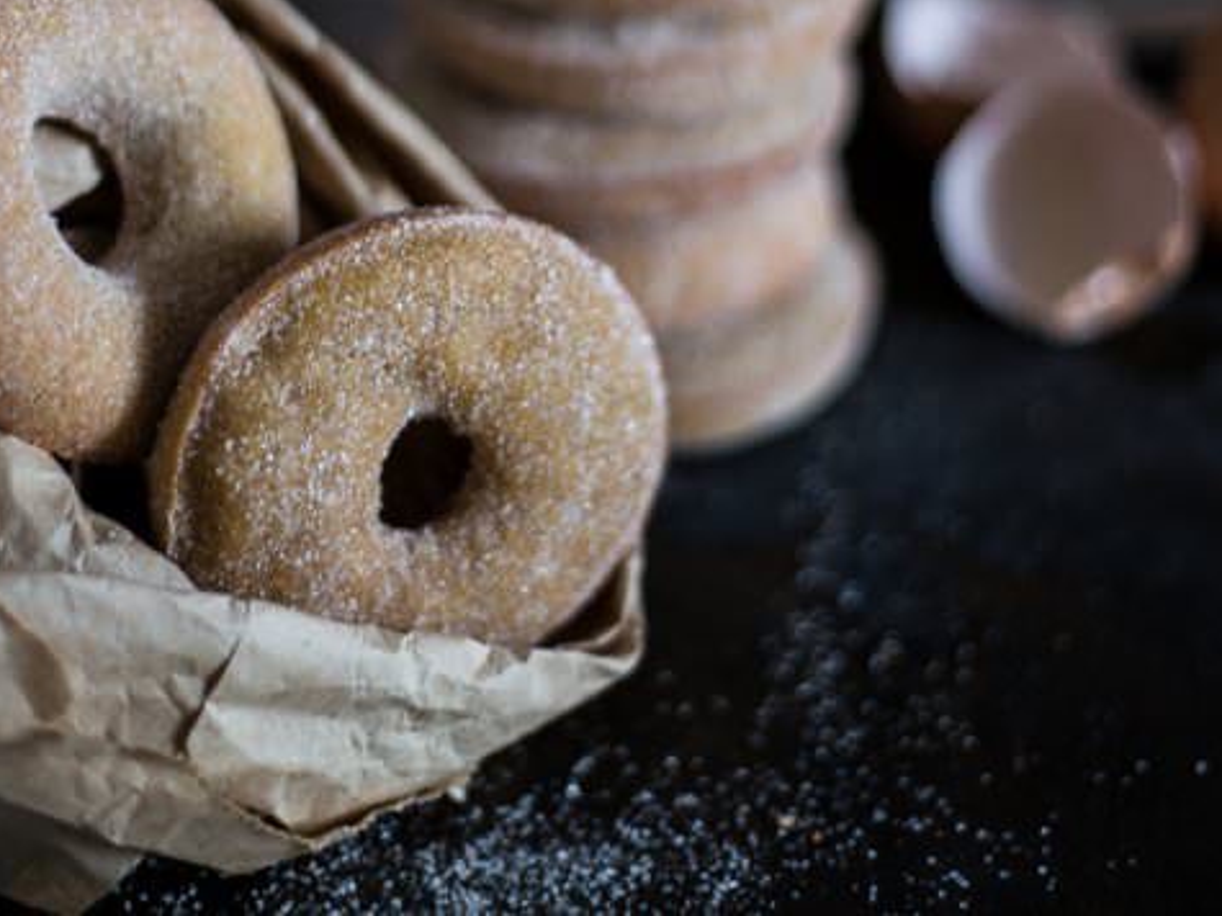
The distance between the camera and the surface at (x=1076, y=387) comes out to 51.7 centimetres.
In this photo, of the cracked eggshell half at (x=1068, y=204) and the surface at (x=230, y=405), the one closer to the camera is the surface at (x=230, y=405).
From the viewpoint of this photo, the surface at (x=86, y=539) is 37.7 centimetres away.
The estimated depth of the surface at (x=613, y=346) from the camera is 40.5 centimetres.
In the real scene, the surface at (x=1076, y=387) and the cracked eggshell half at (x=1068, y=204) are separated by 3.7 centimetres, point to point.
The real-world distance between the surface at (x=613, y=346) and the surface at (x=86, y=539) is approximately 8.1 centimetres.
